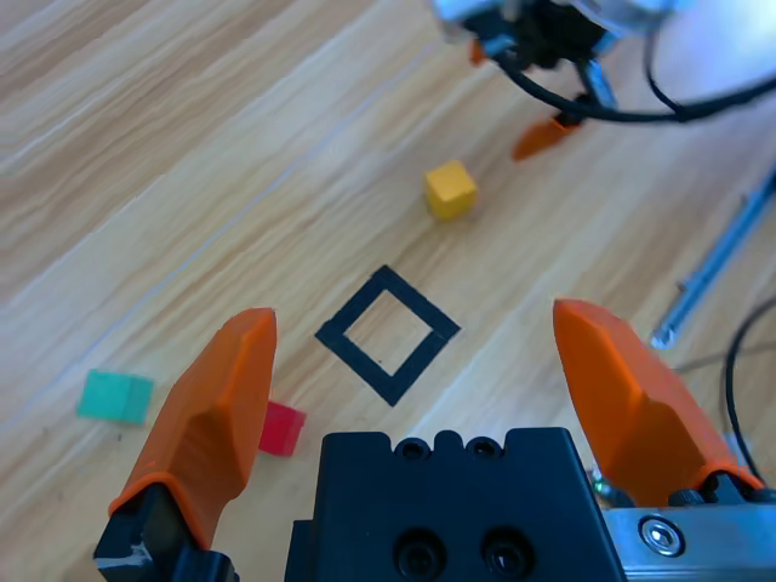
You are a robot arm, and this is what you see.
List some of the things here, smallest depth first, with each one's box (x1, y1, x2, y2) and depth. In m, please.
- red cube: [259, 401, 306, 457], 0.400 m
- green cube: [78, 370, 153, 424], 0.406 m
- black square tape outline: [315, 266, 461, 406], 0.467 m
- blue metal bar: [651, 167, 776, 349], 0.467 m
- yellow cube: [426, 160, 478, 221], 0.475 m

